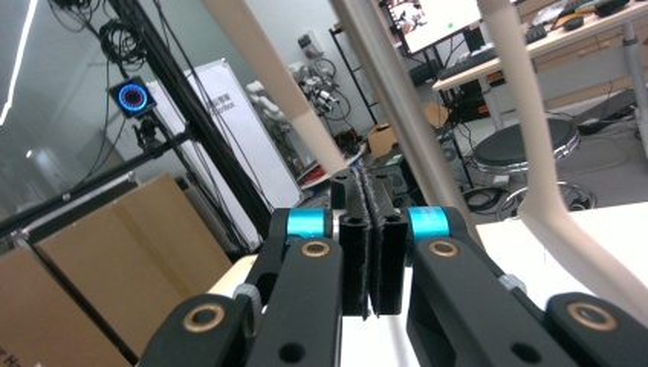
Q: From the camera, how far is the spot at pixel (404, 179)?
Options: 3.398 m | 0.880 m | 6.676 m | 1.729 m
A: 1.729 m
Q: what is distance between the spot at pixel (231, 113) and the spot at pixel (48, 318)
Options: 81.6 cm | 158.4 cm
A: 158.4 cm
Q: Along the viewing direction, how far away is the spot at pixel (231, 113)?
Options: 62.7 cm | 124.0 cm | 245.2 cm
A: 245.2 cm
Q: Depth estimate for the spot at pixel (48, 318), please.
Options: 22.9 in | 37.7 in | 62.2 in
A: 62.2 in
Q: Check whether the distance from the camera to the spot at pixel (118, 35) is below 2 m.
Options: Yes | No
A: Yes
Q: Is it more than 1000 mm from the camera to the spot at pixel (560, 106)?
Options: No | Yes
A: Yes
